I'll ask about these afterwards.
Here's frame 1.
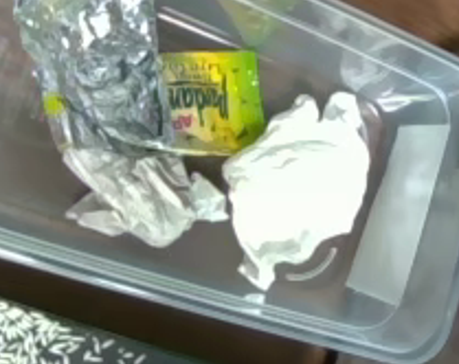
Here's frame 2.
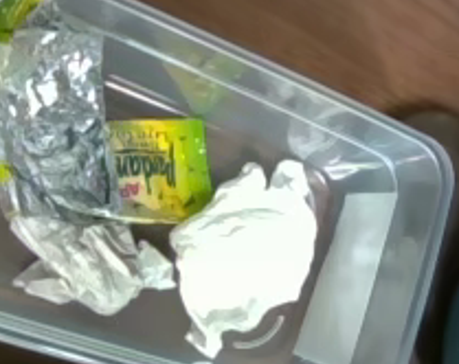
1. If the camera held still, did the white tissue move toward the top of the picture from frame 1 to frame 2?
no
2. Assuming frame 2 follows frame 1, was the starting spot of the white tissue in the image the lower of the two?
no
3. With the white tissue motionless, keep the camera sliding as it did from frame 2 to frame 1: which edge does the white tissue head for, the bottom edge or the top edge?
the top edge
